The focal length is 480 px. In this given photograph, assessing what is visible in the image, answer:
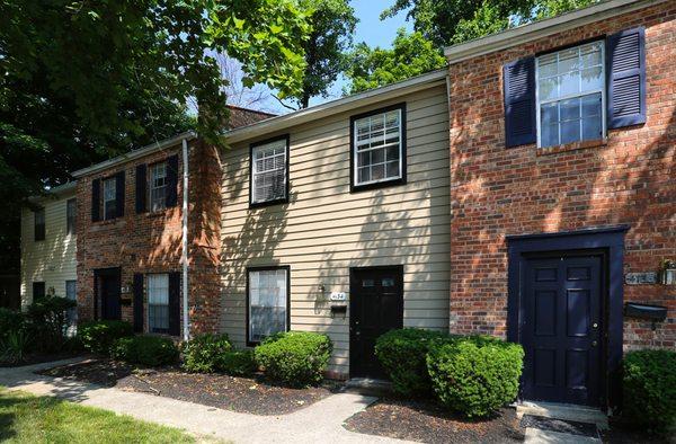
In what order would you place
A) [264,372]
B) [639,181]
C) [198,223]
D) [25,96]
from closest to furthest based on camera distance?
[639,181] → [264,372] → [198,223] → [25,96]

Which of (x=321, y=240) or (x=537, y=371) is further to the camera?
(x=321, y=240)

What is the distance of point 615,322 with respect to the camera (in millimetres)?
6332

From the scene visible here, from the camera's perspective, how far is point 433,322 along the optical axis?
825 centimetres

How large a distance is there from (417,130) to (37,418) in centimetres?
767

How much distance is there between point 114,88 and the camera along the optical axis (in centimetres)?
757

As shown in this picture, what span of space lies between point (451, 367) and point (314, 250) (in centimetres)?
437

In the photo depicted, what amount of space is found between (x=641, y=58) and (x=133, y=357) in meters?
11.9

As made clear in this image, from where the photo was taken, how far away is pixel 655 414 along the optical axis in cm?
559

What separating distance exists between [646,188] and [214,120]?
664 centimetres

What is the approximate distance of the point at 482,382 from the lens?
636cm

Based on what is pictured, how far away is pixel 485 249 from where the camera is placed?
743cm

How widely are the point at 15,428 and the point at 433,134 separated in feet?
25.7

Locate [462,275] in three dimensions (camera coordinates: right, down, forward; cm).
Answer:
(195, 84, 758)

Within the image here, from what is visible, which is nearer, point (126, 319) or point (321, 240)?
point (321, 240)

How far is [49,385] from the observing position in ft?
32.8

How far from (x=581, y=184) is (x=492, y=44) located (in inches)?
101

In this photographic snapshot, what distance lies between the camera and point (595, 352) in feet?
21.6

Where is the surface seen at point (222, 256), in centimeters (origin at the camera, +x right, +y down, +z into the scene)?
(-288, 86, 1208)

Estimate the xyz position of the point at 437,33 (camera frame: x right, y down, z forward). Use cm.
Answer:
(468, -886, 2277)

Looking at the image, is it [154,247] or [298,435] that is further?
[154,247]

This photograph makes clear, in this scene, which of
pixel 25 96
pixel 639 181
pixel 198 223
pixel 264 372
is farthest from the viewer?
pixel 25 96

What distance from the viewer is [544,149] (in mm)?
7039
